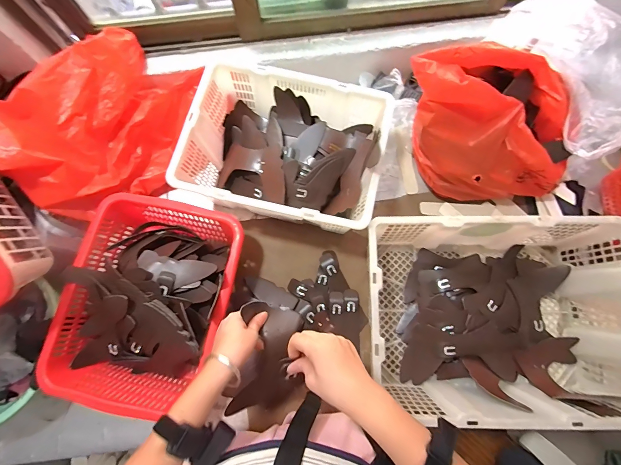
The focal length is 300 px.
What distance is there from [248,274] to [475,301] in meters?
0.490

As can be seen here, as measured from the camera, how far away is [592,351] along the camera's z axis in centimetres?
61.4

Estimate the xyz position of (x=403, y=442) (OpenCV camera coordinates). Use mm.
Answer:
(102, 231, 335)

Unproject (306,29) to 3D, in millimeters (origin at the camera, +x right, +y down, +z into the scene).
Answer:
(-10, -464, 695)

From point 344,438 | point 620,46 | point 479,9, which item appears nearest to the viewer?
point 344,438

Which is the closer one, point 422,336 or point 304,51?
point 422,336

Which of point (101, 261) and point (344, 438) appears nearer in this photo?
point (344, 438)

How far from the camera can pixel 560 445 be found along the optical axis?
4.414ft

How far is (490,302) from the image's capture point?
0.629 meters

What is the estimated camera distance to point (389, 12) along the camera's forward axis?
688mm

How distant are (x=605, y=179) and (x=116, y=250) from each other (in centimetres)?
112.0

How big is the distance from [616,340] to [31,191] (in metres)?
1.132

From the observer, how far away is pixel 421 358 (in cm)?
63.4

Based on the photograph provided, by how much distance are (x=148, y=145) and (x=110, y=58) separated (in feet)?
0.582

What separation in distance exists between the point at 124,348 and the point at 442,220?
0.665 metres

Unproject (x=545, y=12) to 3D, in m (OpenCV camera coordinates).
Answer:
(0.496, -0.466, 0.643)

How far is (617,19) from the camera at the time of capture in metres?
0.578

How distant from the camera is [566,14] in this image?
62.4 cm

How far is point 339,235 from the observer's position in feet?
2.366

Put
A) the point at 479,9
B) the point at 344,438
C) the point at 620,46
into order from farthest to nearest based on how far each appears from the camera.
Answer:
1. the point at 479,9
2. the point at 620,46
3. the point at 344,438

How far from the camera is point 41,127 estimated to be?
1.832ft

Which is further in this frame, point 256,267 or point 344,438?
point 256,267

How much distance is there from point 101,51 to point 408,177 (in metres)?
0.711
